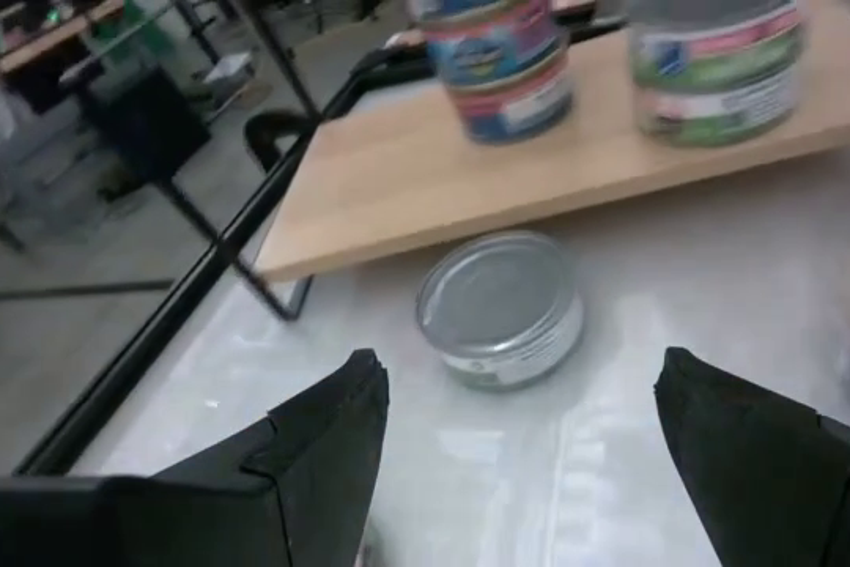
Would the tool's pointing direction hit within 29 mm of the silver-lidded tin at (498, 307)?
no
Tell me the along-axis distance from the gripper's tips to the silver-lidded tin.
145 mm
